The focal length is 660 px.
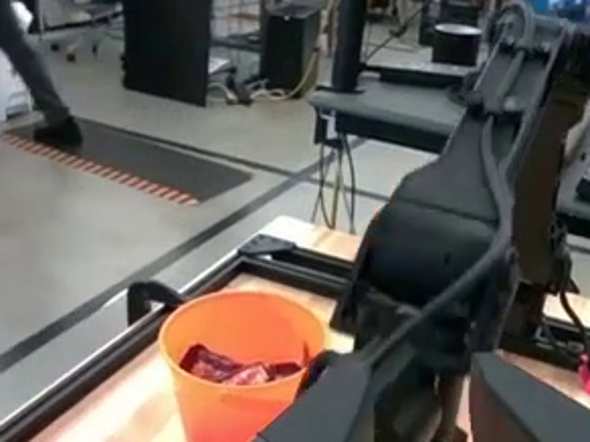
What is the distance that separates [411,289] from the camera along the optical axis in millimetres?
328

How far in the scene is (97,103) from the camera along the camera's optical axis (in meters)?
4.523

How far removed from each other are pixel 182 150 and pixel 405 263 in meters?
3.603

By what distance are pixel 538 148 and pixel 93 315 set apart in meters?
2.005

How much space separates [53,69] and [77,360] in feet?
12.083

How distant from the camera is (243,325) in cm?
64.4

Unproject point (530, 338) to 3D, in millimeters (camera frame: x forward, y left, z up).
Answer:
(749, -281, -140)

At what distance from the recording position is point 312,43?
15.926 feet

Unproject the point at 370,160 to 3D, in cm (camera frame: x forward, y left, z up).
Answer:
(374.6, -44.1, 34.1)

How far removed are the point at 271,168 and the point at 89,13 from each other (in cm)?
298.6

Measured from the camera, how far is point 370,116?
1200 millimetres

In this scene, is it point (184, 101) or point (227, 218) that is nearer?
point (227, 218)

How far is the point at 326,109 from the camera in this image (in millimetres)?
1235

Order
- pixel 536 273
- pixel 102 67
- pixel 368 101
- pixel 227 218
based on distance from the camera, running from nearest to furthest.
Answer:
pixel 536 273
pixel 368 101
pixel 227 218
pixel 102 67

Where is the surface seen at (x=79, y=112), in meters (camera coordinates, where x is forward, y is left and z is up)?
(4.365, 1.347, 0.682)

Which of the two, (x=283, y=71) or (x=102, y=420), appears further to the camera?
(x=283, y=71)

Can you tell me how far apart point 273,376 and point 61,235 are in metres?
2.457

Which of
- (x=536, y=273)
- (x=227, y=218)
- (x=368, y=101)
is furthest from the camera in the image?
(x=227, y=218)

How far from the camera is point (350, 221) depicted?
142.2 centimetres

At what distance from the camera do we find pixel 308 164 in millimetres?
3736

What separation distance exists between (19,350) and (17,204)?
1.151 meters

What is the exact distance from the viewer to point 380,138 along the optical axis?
120.9cm

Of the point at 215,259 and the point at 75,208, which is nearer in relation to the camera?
the point at 215,259
